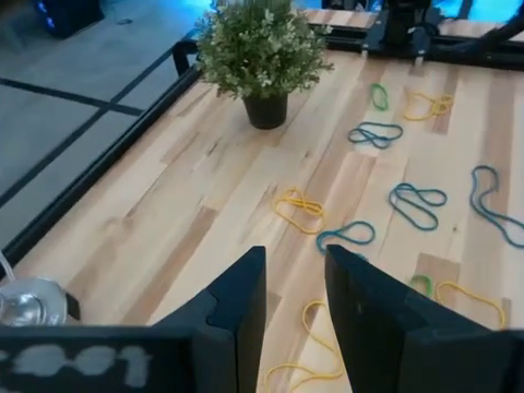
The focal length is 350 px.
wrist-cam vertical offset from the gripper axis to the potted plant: Up by 68 millimeters
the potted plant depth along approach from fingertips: 407 millimeters
